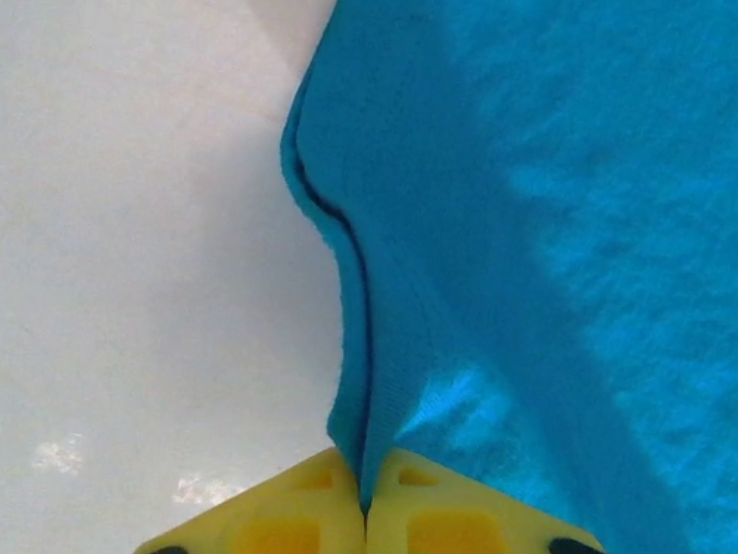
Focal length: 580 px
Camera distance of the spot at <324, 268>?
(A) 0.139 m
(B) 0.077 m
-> (A)
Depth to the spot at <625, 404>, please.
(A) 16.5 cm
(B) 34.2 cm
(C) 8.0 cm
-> (A)
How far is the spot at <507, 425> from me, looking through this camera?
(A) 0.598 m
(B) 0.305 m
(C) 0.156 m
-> (C)
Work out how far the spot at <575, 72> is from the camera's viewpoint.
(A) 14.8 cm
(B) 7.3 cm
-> (A)
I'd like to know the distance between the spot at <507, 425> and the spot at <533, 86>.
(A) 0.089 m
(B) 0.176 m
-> (A)
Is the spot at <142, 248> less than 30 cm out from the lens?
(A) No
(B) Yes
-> (B)
